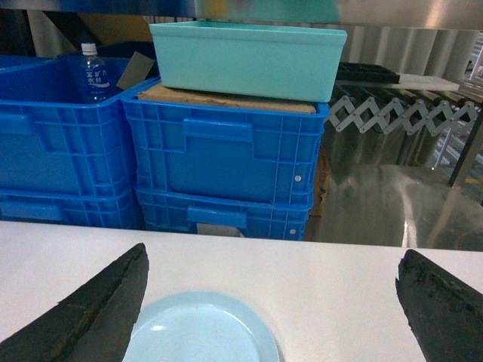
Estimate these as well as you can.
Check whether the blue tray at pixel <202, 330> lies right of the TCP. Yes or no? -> no
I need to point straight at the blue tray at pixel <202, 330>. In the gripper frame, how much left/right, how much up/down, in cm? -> left by 6.2 centimetres; down by 25.3 centimetres
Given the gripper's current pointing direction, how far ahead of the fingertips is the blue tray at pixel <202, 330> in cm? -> 14.5 centimetres
